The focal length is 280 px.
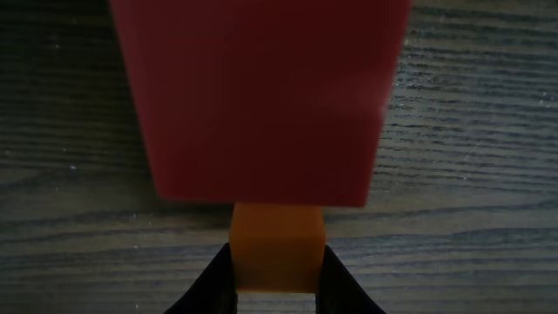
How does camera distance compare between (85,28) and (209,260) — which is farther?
(209,260)

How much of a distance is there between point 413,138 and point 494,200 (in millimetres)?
40

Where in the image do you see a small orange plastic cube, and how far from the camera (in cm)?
(277, 244), 7.9 cm

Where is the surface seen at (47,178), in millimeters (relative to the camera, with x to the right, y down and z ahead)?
(-81, 7, 100)

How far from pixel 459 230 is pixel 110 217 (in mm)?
133

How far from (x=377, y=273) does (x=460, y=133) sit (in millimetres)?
67

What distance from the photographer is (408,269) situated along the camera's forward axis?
0.381ft

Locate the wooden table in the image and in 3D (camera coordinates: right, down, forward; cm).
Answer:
(471, 174), at (6.5, 0.6, 9.2)

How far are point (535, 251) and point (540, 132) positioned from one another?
0.055 meters

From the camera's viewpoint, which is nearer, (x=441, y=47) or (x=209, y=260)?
(x=441, y=47)

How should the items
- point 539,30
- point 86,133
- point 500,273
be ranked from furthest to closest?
1. point 500,273
2. point 86,133
3. point 539,30

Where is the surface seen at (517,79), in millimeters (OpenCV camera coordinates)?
(66, -21, 76)

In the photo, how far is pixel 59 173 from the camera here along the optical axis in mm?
99

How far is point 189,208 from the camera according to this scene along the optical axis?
4.12 inches

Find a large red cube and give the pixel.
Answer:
(261,96)

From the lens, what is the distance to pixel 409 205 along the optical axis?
3.91 inches

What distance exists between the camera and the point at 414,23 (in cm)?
7.0

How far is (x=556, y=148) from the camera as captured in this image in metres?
0.086

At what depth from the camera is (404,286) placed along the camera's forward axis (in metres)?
0.122

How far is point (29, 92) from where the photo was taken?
0.275 feet
